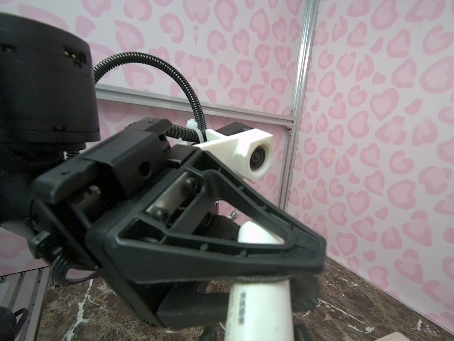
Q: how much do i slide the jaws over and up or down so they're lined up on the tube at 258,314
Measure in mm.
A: Right: 2 millimeters / up: 17 millimeters
